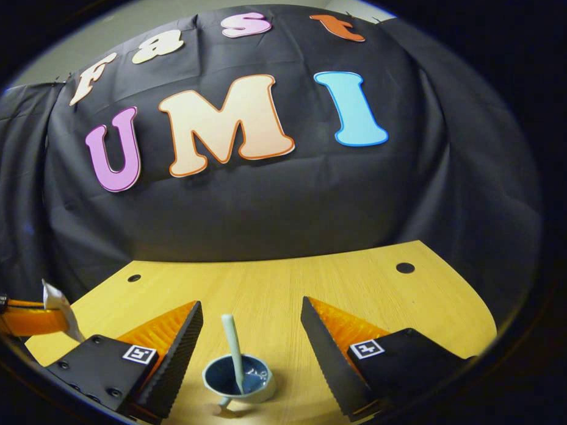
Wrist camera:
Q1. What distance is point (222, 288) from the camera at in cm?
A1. 45.7 centimeters.

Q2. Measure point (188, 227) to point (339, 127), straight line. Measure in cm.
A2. 55.9 centimeters.

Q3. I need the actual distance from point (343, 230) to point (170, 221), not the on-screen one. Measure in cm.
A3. 53.8 centimeters.

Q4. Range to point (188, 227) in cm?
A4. 55.1 centimeters.

